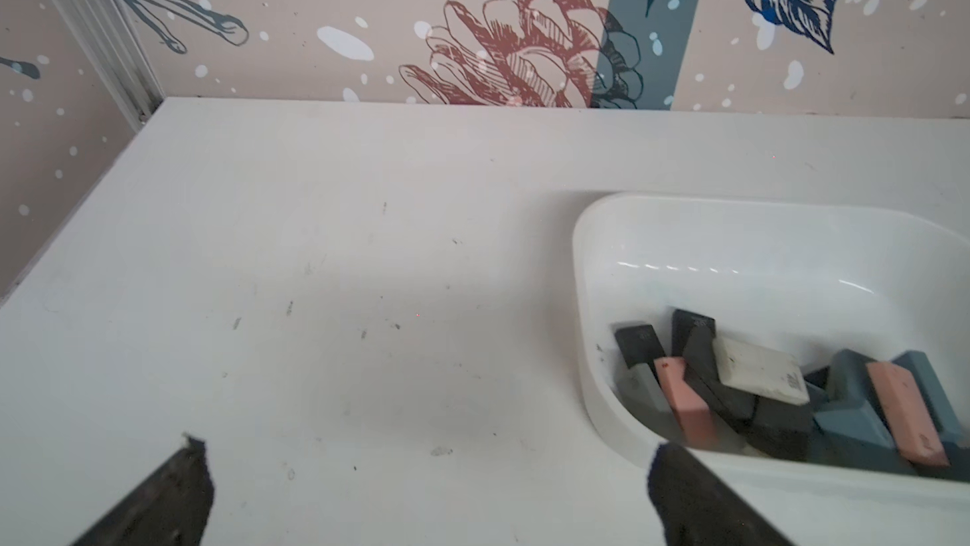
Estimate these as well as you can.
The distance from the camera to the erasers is 244 mm.
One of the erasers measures 28 mm across.
